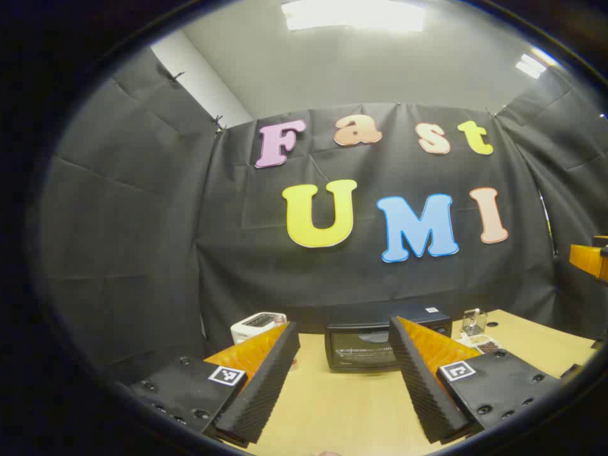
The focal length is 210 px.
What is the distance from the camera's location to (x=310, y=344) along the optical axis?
711 millimetres

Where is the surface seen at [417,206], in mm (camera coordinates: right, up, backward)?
(509, 117, -813)

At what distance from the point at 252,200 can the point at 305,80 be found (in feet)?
5.904

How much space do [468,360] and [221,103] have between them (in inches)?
100.81

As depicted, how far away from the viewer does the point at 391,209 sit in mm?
838

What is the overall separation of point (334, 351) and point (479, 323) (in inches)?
21.54

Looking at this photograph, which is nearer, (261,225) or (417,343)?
(417,343)

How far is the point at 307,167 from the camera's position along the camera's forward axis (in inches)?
38.87

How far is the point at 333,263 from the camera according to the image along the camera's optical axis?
85.0cm

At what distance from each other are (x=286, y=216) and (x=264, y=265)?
0.902 feet

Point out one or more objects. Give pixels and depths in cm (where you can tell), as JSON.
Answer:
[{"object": "table", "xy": [343, 411]}, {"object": "black electric oven", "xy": [368, 345], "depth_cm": 45.0}, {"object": "white toaster", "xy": [256, 326], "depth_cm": 57.1}]

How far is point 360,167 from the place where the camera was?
3.020 ft

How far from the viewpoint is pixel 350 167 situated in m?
0.933

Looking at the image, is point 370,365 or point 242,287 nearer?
point 370,365

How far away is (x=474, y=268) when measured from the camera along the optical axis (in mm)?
661

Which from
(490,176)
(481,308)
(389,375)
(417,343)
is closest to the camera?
(417,343)

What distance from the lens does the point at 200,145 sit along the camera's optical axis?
108.0 cm

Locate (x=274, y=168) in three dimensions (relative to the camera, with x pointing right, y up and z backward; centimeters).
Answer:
(-16.6, 36.2, -103.9)
